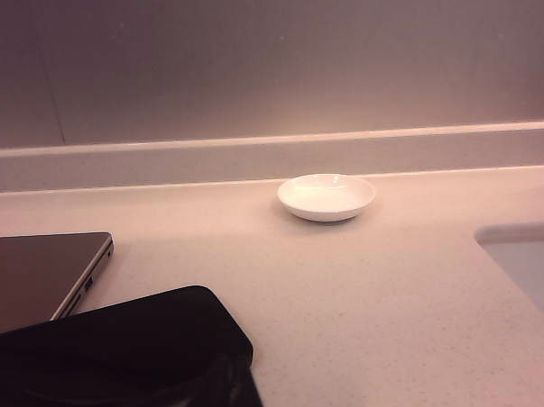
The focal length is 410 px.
The small white shallow dish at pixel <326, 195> lies ahead of the gripper tips, along the gripper axis, by 33.3 cm.
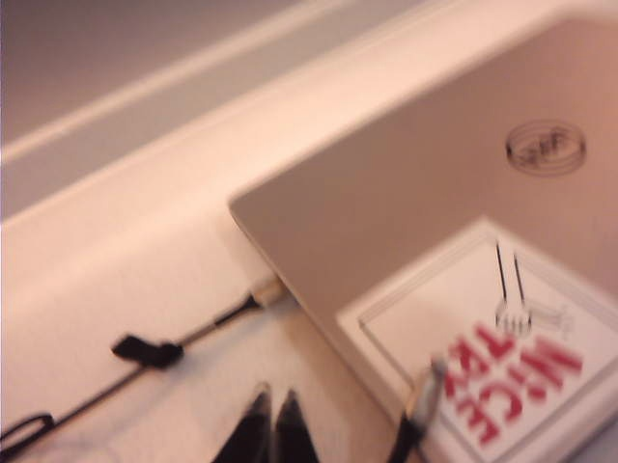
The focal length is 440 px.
The pale connector at pixel <267, 290> lies ahead of the gripper tips, along the gripper axis, by 12.5 cm.
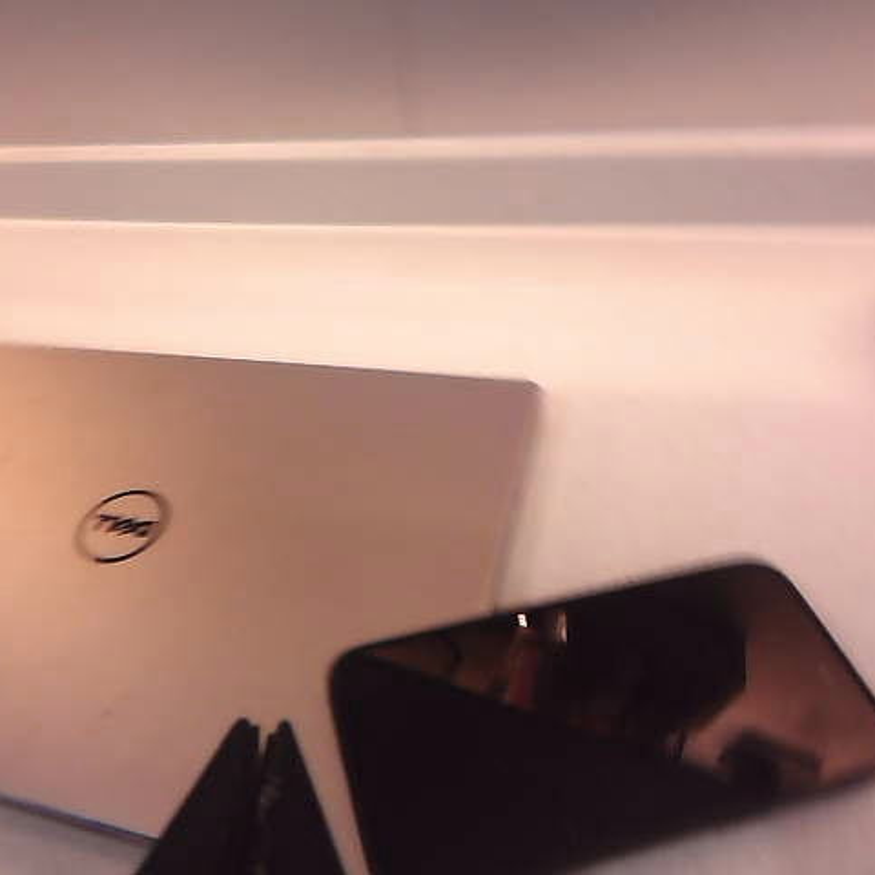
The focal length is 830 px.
The phone lies ahead of the gripper tips, along the gripper axis, by 12.2 cm.
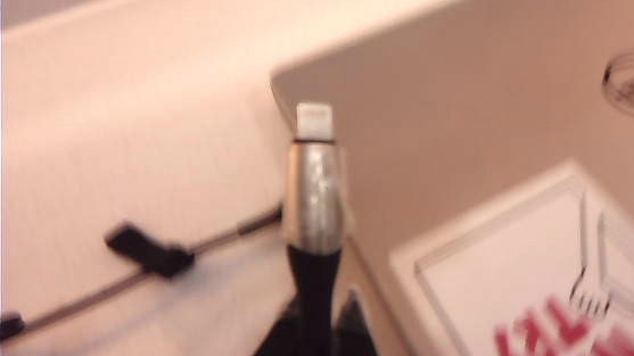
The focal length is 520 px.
The small black clip at pixel <148, 251> lies ahead of the gripper tips, along the gripper axis, by 10.5 cm.
